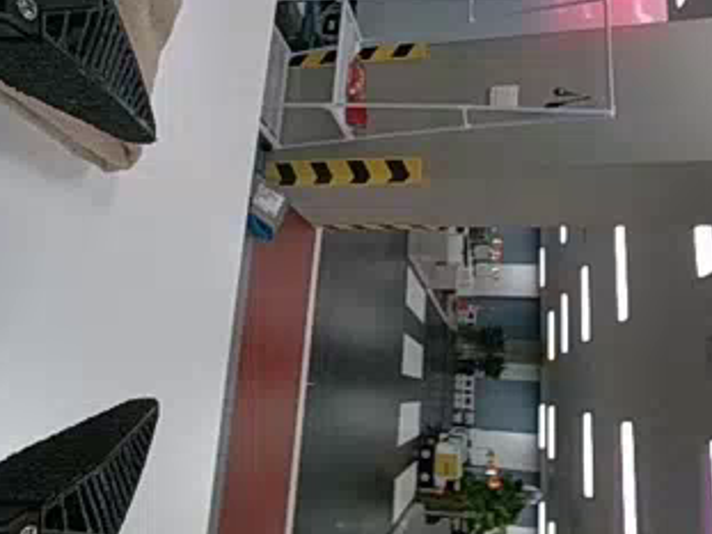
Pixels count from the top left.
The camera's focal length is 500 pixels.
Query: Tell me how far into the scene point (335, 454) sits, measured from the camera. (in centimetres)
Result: approx. 388.0 cm
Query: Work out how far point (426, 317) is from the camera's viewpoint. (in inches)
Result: approx. 343.7 in
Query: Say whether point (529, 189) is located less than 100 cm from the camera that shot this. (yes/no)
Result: no
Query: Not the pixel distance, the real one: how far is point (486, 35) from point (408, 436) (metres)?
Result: approx. 5.968 m
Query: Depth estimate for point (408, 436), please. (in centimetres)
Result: approx. 717.2 cm
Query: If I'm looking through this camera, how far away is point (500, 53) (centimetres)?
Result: approx. 232.4 cm
